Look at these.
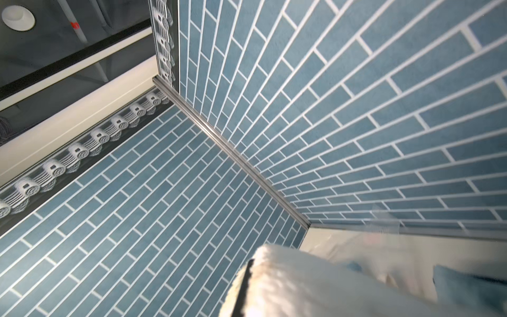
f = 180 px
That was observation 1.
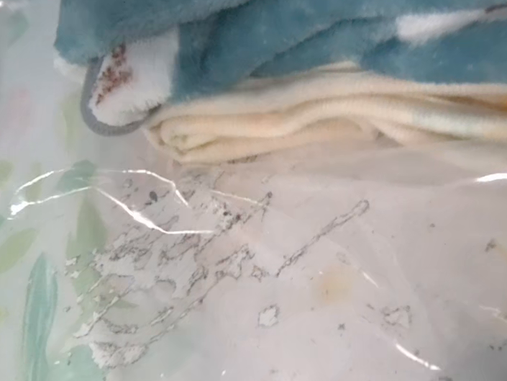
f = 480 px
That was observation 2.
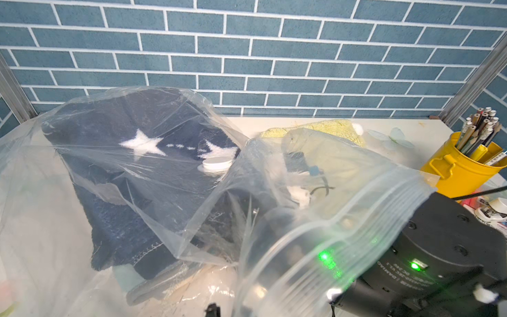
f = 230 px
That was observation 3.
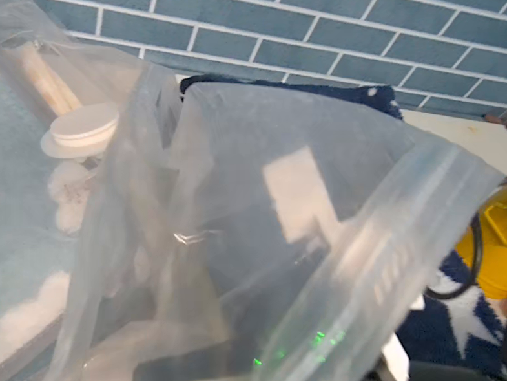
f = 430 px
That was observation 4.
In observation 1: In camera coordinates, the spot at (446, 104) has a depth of 28.2 centimeters.
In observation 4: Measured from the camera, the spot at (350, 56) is 66.9 centimeters away.
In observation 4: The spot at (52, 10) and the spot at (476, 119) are 67.5 centimeters apart.
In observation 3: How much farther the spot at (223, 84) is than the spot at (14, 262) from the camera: 29.9 centimeters.
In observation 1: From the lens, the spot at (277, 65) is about 41.1 centimeters away.
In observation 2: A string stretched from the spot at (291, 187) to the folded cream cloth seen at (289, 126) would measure 2.2 centimeters.
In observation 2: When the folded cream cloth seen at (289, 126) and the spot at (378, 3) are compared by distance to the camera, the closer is the spot at (378, 3).
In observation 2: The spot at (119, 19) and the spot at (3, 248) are 16.4 centimeters apart.
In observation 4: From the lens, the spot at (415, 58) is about 70.4 centimeters away.
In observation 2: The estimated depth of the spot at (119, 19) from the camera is 16.6 centimeters.
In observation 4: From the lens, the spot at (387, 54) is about 68.4 centimeters away.
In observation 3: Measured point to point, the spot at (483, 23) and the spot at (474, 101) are 20.4 centimeters apart.
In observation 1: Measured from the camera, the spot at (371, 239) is 57.2 centimeters away.
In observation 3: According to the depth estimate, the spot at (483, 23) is 62.0 centimeters from the camera.
